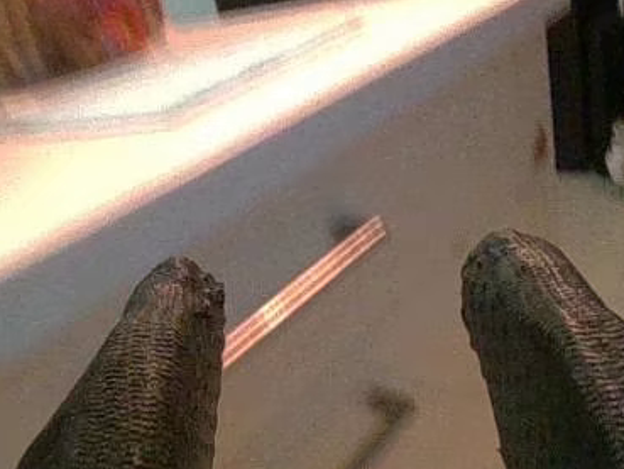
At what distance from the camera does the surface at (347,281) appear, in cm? 42.5
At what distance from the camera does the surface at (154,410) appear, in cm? 6.7
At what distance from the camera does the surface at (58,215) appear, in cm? 29.3
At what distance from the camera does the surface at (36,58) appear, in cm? 75.5
